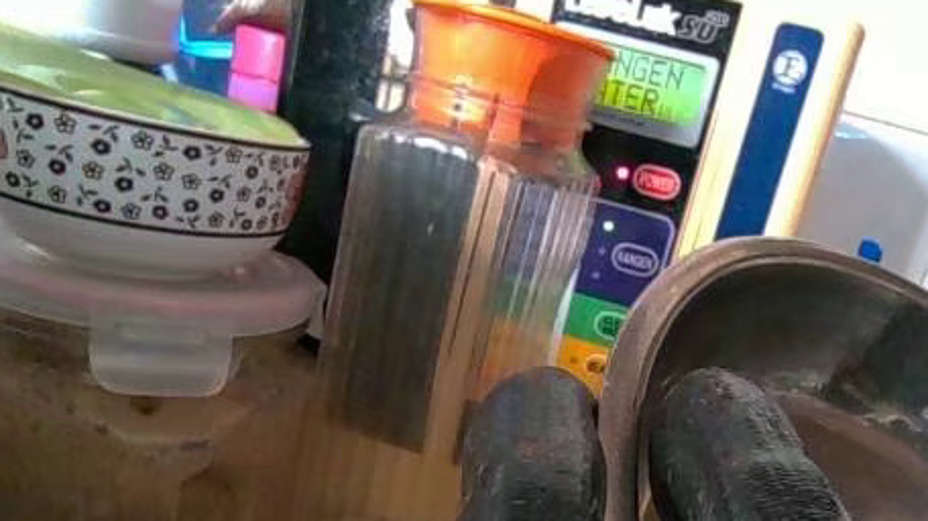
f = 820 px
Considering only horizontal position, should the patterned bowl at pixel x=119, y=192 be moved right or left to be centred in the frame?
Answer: right
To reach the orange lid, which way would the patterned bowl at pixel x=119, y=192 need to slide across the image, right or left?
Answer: right
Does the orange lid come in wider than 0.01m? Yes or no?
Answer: Yes.
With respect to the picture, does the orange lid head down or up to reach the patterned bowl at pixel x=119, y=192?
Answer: down
